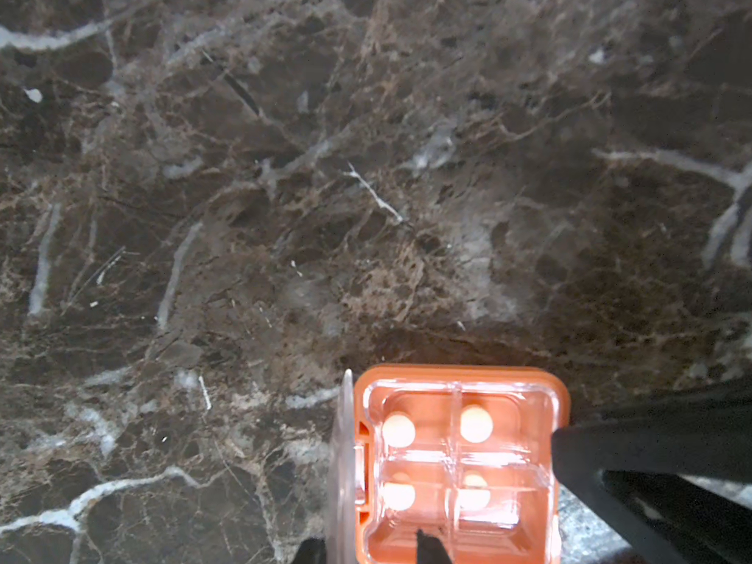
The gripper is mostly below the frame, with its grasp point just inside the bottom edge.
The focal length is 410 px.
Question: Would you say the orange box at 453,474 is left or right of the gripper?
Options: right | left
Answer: right

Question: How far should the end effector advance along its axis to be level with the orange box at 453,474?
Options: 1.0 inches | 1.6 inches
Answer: 1.6 inches

